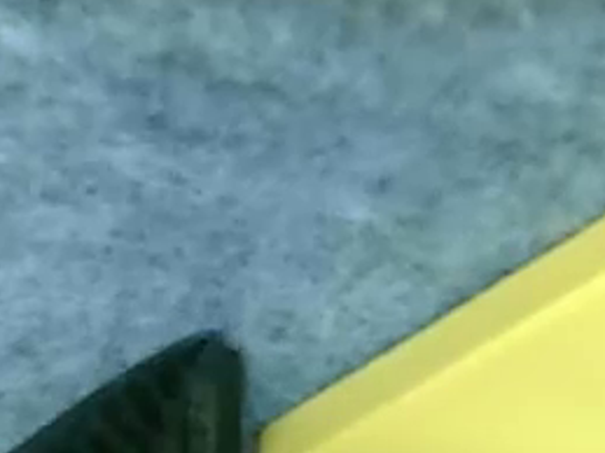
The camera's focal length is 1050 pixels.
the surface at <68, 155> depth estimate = 10 cm
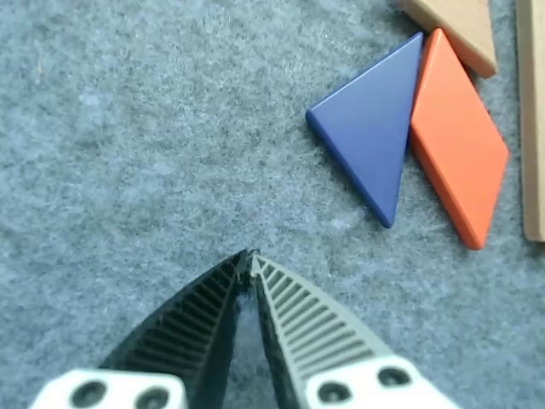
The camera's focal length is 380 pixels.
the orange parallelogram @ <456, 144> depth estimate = 13 cm
